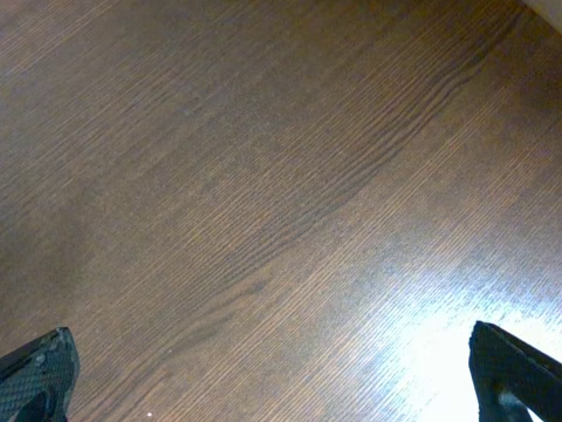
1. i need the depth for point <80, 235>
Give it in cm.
29.2 centimeters.
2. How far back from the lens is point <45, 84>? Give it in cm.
31.5 centimeters.
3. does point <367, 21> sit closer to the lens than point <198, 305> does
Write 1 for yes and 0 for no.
0
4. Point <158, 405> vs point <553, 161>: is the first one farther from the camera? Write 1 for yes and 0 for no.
0
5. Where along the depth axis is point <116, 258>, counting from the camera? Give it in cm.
29.1 centimeters.
